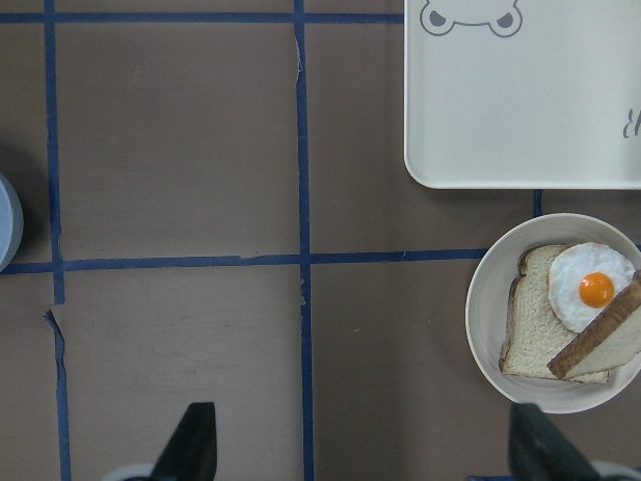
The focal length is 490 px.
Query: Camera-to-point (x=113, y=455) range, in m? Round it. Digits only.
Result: 0.49
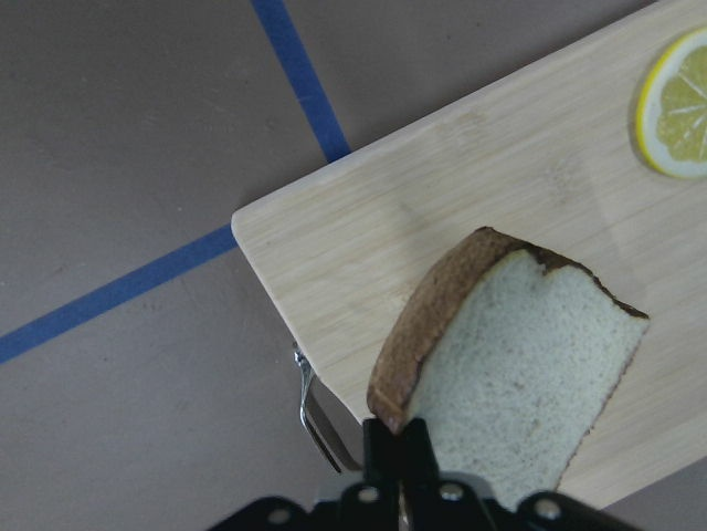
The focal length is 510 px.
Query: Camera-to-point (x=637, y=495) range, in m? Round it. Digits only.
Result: 0.31
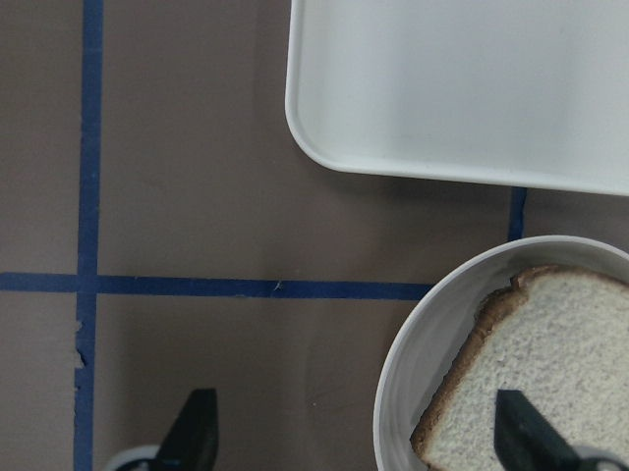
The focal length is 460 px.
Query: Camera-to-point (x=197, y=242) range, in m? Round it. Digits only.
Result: 0.27
